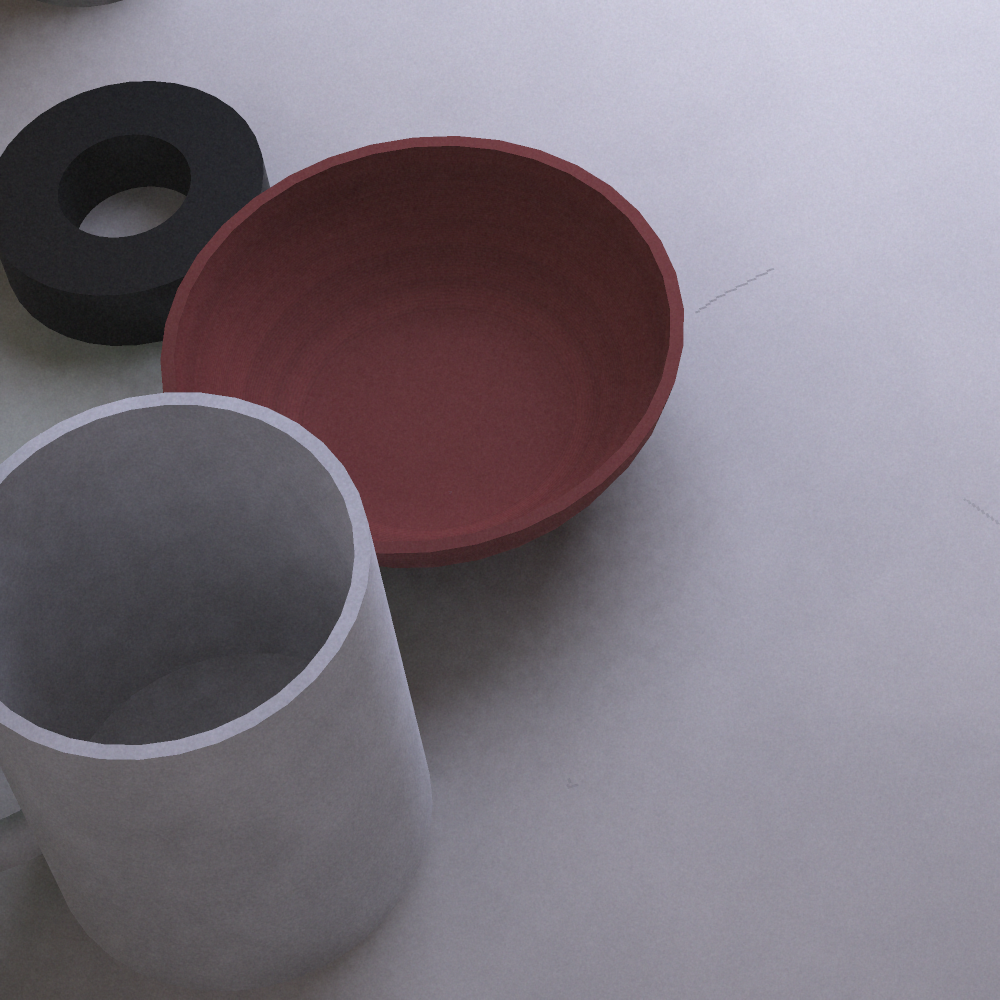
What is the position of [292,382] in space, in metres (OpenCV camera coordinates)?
(-0.047, -0.027, 0.672)

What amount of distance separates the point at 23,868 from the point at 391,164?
0.181 m

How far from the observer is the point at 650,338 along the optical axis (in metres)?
0.649

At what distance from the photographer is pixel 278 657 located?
633 millimetres

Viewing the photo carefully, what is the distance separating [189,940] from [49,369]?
6.69 inches

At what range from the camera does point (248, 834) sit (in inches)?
21.41

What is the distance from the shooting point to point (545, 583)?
0.641 meters

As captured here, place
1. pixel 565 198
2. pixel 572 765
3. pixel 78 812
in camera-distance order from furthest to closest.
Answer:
1. pixel 565 198
2. pixel 572 765
3. pixel 78 812

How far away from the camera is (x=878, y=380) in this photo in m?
0.664

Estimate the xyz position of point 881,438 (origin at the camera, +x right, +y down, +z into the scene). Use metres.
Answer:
(0.085, -0.014, 0.654)

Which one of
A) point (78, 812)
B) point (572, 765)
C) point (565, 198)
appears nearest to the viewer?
point (78, 812)

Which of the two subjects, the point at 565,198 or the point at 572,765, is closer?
the point at 572,765

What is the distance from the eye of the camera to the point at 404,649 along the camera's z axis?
2.084 feet

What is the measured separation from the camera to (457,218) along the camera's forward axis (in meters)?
0.680

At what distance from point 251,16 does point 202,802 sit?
0.925ft

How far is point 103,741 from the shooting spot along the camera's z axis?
62.5cm

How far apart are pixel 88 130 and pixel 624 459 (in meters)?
0.174

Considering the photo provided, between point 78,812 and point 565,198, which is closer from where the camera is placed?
point 78,812

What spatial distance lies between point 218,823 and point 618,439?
14.8 centimetres

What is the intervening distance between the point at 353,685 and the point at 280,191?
6.65 inches

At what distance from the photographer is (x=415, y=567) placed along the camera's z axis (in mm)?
622

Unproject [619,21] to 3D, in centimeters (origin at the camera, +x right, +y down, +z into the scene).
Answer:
(3.0, -12.0, 73.5)
